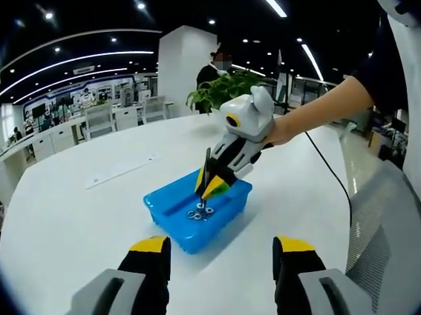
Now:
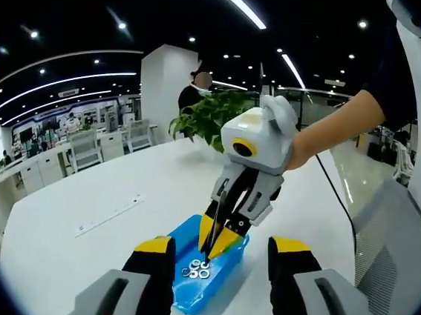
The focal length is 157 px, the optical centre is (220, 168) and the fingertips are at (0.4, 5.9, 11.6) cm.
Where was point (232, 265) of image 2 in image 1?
[234, 214]
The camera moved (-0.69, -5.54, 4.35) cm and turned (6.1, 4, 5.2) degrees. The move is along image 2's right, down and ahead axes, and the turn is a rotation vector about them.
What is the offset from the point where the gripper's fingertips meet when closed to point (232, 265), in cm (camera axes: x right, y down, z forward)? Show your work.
Same point in image 1: (234, 214)
Lens distortion: too large to triangulate
Estimated depth: about 22.0 cm
Right of the camera: about 1.8 cm
Down from the camera: about 16.0 cm
From the fingertips = (right, down, depth) - fingertips = (1.8, 16.0, 22.0) - (0.4, 5.9, 11.6) = (1.4, 10.1, 10.4) cm
Between the fingers? no
